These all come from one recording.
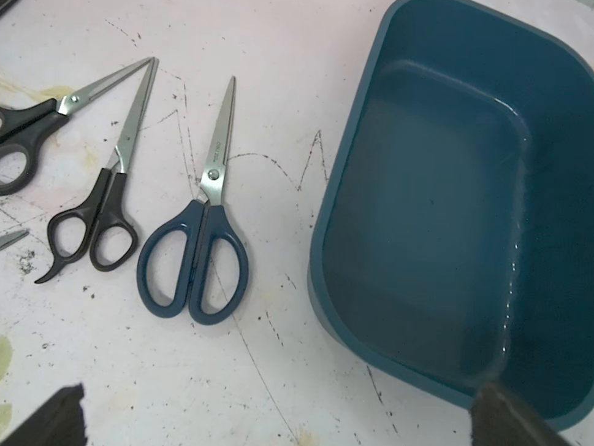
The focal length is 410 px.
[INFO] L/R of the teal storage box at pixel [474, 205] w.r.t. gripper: Right
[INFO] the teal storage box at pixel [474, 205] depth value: 306 mm
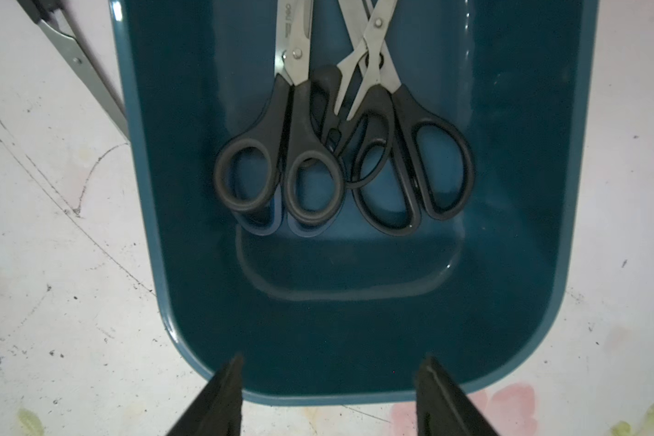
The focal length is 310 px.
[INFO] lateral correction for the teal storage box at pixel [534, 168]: Right
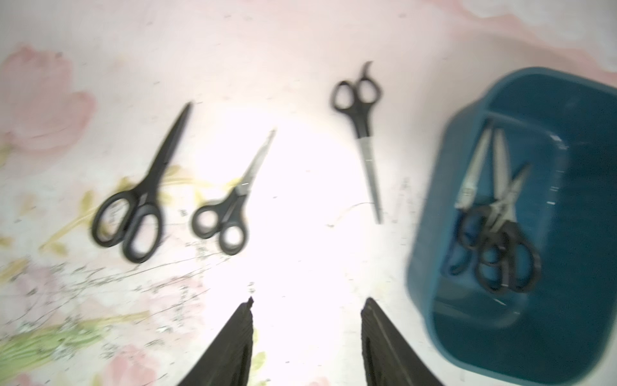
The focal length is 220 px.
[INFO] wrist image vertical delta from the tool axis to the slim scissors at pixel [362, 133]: Up: 32 mm
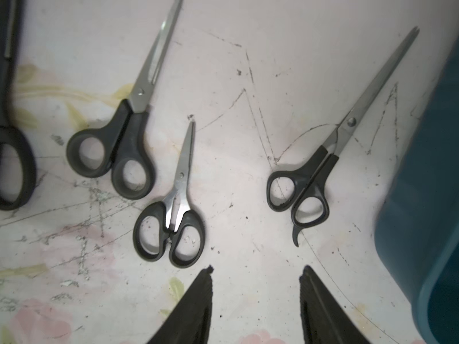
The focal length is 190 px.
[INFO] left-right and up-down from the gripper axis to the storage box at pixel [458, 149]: Right: 107 mm / up: 51 mm
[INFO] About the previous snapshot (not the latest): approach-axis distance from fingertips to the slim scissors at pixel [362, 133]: 177 mm
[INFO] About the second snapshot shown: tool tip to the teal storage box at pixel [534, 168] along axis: 61 mm
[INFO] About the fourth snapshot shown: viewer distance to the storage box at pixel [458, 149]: 102 mm
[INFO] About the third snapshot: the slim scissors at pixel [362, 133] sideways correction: Right: 60 mm
